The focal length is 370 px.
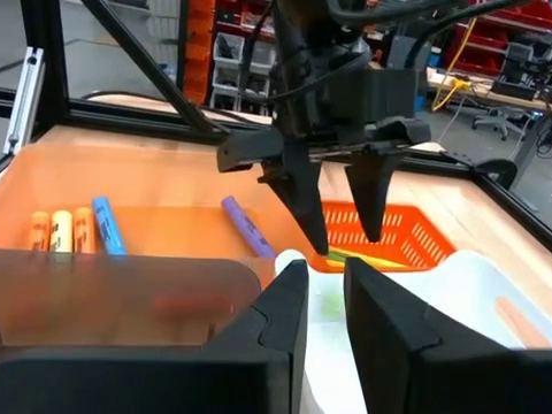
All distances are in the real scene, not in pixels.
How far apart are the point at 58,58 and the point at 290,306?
1.902 ft

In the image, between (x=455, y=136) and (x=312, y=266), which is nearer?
(x=312, y=266)

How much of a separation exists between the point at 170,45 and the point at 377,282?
101.16 inches

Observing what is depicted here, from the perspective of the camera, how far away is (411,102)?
0.256 m

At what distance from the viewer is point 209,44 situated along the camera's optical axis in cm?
222.5

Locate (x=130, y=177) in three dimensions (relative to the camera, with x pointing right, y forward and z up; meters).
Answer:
(-0.160, 0.414, 0.032)

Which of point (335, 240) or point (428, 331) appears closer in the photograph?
point (428, 331)

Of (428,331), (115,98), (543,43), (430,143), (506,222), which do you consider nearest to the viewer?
(428,331)

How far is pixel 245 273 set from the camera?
0.260m

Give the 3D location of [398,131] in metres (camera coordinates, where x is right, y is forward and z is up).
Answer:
(0.086, 0.258, 0.053)

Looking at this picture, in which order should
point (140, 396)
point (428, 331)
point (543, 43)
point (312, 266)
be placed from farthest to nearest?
point (543, 43) → point (312, 266) → point (428, 331) → point (140, 396)

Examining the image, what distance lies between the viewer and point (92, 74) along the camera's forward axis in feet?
9.758

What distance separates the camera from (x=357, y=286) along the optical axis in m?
0.088

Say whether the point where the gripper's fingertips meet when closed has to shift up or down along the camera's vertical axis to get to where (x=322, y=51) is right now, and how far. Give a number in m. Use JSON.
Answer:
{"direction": "up", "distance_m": 0.135}

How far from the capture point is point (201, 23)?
86.85 inches

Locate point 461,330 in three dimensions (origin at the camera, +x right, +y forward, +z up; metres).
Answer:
(0.032, 0.063, -0.021)

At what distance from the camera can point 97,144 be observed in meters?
0.526

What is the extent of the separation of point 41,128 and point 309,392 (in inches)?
20.86

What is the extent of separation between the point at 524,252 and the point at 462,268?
0.818 feet

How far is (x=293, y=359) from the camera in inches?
2.36

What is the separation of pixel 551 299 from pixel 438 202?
0.205 metres

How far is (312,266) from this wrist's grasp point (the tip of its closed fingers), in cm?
20.7

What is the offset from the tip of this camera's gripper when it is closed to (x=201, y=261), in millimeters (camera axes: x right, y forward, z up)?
(-64, 147, -18)

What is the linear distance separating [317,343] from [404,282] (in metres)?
0.090

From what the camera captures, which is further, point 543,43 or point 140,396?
point 543,43

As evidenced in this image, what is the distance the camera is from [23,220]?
343 mm

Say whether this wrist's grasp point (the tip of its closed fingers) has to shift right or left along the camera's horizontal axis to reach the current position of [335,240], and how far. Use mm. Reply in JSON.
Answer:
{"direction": "right", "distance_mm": 52}
